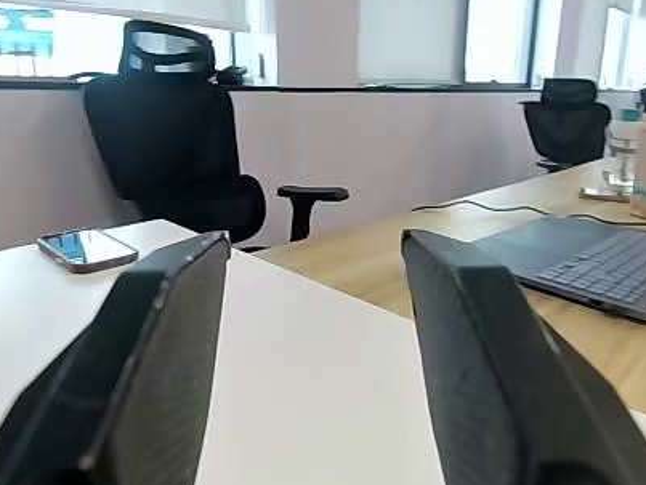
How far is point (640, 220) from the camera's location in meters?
0.870

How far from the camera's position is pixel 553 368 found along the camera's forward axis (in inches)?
2.47

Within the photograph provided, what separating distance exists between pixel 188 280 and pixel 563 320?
0.484 meters

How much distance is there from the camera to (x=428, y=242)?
90 mm

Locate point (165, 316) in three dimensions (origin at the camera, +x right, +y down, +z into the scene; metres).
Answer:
(-0.022, 0.010, 0.068)

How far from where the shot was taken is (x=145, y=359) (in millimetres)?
62

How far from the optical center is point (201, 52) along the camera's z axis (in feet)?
4.528

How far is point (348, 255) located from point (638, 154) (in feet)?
1.994

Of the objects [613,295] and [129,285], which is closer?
[129,285]

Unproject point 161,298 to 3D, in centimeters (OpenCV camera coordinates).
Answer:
(-2.3, 0.8, 6.9)

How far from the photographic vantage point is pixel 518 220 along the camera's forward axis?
2.823 ft

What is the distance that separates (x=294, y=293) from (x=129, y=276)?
1.527 feet

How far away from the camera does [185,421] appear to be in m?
0.074

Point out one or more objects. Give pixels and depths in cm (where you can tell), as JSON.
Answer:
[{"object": "open laptop", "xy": [585, 258], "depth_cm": 64.1}, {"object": "phone", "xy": [85, 248], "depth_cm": 64.3}, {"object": "black office chair", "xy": [177, 157]}]

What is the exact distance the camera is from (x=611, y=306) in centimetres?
49.9
